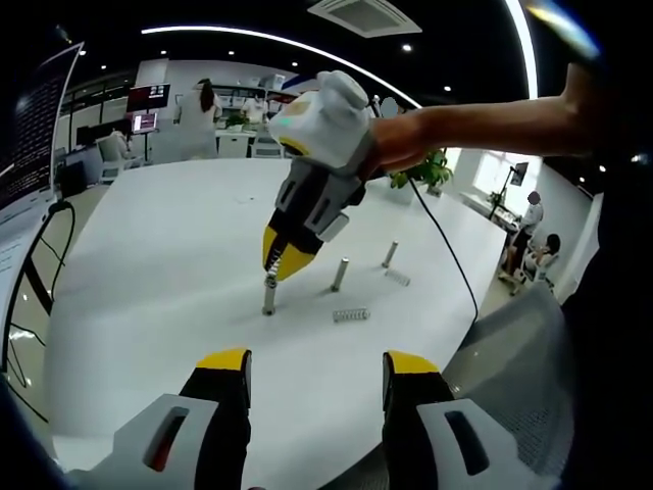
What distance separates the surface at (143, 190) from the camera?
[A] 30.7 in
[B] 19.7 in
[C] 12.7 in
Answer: [B] 19.7 in
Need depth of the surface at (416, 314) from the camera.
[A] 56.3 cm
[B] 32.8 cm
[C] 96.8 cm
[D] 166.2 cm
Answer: [B] 32.8 cm
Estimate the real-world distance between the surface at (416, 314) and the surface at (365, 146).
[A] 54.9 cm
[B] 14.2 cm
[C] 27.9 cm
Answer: [C] 27.9 cm
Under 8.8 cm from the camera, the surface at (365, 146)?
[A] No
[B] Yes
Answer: [A] No
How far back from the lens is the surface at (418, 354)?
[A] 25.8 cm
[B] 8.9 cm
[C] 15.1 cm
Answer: [A] 25.8 cm
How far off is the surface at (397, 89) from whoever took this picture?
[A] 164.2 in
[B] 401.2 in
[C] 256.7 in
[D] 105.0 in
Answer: [A] 164.2 in
